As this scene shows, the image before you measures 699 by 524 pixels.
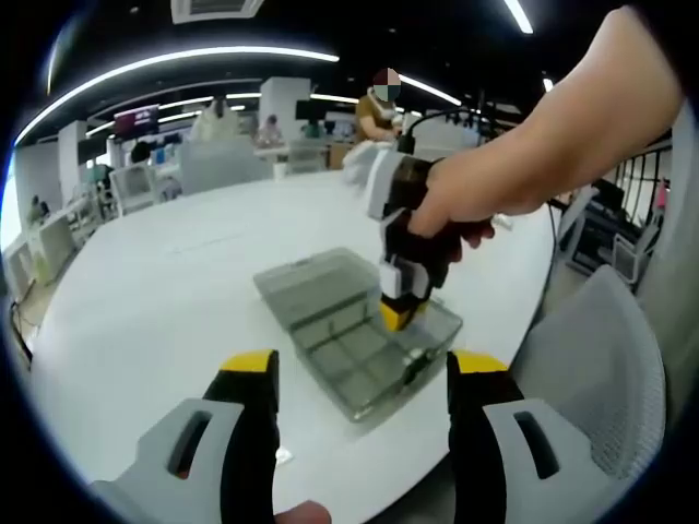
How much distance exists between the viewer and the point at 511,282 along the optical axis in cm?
39.2

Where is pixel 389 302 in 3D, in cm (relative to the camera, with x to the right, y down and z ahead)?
(2.8, 4.8, 21.7)

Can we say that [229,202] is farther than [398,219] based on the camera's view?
Yes

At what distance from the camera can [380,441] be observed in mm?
158

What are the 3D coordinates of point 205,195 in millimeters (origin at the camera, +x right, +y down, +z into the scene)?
(-676, -248, 831)

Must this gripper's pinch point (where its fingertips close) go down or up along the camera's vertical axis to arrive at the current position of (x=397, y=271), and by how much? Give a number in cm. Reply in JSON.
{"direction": "up", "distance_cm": 3.5}

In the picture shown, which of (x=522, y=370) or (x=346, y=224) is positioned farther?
(x=346, y=224)

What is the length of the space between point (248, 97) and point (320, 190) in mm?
4584

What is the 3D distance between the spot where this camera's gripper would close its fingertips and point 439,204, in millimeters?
107

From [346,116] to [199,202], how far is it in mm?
4207

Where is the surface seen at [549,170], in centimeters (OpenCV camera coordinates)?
(11.6, -5.0, 10.0)

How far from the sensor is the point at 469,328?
0.950ft

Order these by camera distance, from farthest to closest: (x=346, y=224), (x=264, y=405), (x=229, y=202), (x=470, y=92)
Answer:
(x=470, y=92)
(x=229, y=202)
(x=346, y=224)
(x=264, y=405)

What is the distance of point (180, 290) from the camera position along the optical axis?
307 millimetres

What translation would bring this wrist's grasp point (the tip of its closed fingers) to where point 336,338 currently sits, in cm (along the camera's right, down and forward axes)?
(-2.6, 5.4, 14.3)

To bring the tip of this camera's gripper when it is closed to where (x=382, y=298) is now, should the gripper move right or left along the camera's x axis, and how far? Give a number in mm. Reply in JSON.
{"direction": "right", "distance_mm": 25}

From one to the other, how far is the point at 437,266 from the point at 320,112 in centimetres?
431.7

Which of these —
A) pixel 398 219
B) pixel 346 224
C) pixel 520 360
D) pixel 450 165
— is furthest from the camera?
pixel 346 224

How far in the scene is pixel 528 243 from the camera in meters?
0.57

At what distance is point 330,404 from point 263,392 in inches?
6.19

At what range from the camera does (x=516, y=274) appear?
0.42 meters

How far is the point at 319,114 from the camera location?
141.84 inches

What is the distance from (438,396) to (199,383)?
0.26 m

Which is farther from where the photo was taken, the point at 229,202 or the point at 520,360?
the point at 229,202

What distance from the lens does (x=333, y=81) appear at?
3.88m

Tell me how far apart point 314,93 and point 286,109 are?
70.5cm

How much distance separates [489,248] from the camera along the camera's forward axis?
1.699ft
